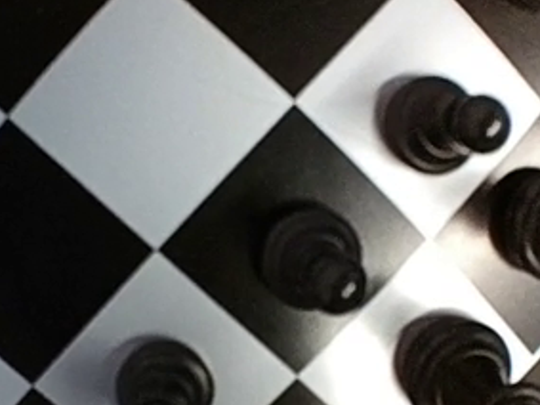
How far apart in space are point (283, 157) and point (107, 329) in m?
0.039

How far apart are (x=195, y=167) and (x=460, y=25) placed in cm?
5.0

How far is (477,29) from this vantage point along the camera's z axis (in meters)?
0.102

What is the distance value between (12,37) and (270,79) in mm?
41

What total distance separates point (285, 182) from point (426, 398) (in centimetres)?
4.2

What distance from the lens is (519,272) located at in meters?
0.108

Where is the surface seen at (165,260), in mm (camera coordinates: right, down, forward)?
(-16, 9, 99)

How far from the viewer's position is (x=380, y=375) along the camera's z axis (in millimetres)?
106

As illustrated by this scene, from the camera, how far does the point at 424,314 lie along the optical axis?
10.6 cm

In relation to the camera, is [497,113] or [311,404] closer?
[497,113]

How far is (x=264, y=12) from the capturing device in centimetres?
9.7

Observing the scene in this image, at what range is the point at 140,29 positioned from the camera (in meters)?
0.095

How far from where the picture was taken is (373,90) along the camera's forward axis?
10.1 cm

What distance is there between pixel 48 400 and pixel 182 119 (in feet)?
0.169

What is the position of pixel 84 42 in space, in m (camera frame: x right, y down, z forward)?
(-0.028, -0.025, 0.094)

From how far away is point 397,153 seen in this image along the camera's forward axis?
101 mm

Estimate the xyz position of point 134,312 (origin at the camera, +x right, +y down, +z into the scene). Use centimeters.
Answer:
(-2.2, 1.7, 10.0)

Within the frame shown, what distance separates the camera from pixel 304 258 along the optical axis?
3.61 inches

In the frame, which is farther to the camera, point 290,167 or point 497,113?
point 290,167

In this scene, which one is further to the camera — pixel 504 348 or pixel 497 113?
pixel 504 348

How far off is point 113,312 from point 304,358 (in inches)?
1.27
